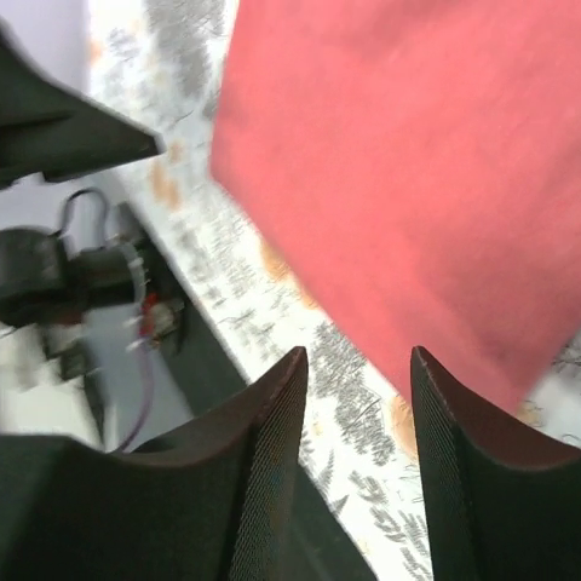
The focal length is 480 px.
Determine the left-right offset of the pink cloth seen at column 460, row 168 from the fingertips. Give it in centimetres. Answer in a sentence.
Relative to the jaws, the side-to-side position of the pink cloth seen at column 460, row 168 is 3.8 centimetres to the right.

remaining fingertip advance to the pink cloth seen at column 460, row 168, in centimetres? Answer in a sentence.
Moving straight along its axis, the tool tip reaches the level of the pink cloth seen at column 460, row 168 after 6.9 centimetres.

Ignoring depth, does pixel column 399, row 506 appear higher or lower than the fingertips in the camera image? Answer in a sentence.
In the camera image, pixel column 399, row 506 appears lower than the fingertips.

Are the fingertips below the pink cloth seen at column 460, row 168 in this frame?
Yes.

